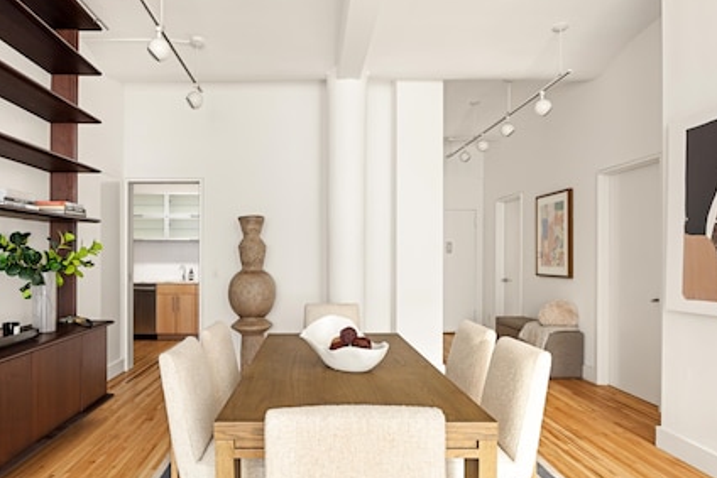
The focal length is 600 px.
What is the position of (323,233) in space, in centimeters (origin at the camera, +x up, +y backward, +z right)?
(5, -602, -36)

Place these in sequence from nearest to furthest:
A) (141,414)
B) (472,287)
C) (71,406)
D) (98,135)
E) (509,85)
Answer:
(71,406) < (141,414) < (98,135) < (509,85) < (472,287)

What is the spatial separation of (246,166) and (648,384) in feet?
13.6

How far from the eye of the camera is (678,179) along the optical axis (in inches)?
145

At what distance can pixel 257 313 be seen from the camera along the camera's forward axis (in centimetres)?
557

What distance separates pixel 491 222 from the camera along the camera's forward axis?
8449 mm

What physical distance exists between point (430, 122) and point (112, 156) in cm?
312

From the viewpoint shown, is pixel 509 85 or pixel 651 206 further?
pixel 509 85

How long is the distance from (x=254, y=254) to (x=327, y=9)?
93.6 inches

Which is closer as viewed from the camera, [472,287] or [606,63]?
[606,63]

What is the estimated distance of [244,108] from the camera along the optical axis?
6.04 m

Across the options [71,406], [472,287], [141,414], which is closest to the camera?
[71,406]

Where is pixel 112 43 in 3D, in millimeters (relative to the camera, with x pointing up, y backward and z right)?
(1595, -4781, -2009)

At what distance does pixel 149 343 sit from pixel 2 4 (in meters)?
5.31

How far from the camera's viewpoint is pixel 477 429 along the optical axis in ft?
6.06

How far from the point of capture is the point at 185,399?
2.12 meters

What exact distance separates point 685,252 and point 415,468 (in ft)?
9.10

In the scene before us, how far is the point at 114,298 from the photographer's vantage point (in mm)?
5664

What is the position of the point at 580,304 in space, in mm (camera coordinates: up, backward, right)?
(-655, -5996, 2178)

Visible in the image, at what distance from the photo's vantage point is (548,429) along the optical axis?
421 cm

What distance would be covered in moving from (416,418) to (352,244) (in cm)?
399

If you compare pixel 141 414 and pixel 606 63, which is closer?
pixel 141 414

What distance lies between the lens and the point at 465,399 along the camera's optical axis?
2.13 metres
